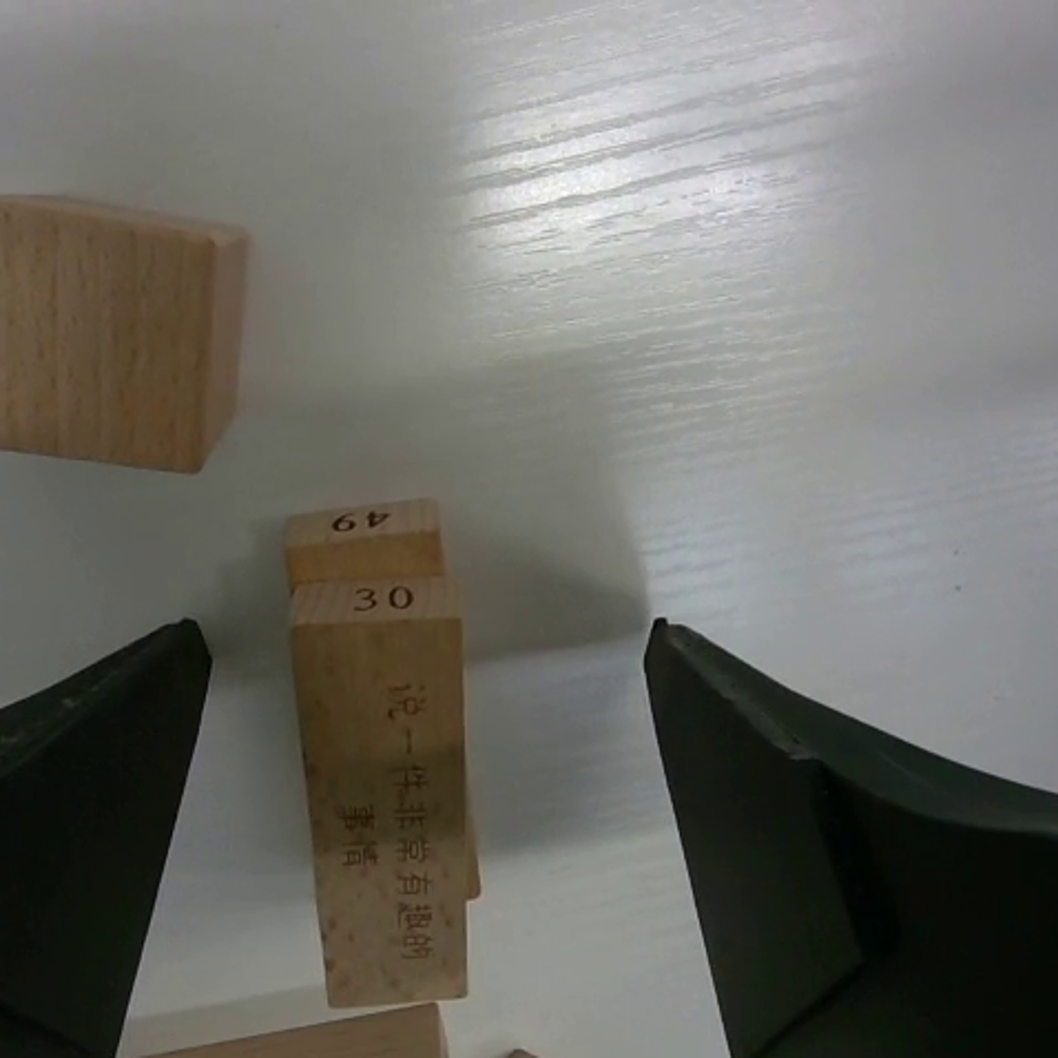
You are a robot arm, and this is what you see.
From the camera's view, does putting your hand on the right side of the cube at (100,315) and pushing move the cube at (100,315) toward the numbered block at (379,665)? no
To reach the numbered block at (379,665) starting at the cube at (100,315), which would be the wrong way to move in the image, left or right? left
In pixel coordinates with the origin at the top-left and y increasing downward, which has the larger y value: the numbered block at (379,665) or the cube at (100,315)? the numbered block
